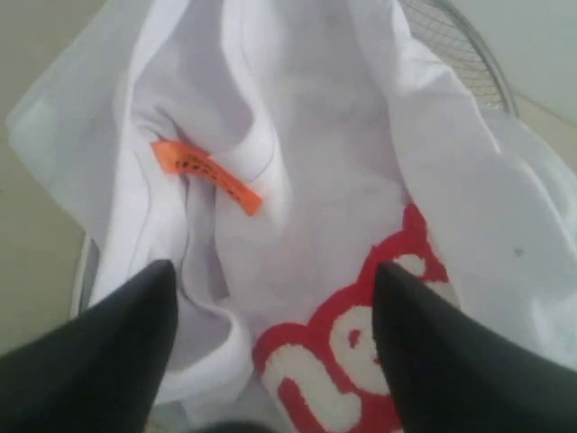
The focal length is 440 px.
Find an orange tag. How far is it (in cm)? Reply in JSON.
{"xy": [206, 176], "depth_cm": 19.8}
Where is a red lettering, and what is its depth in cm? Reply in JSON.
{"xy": [361, 335], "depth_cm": 21.3}
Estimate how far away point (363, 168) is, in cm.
25.1
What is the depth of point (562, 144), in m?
0.375
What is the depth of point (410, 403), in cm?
9.6
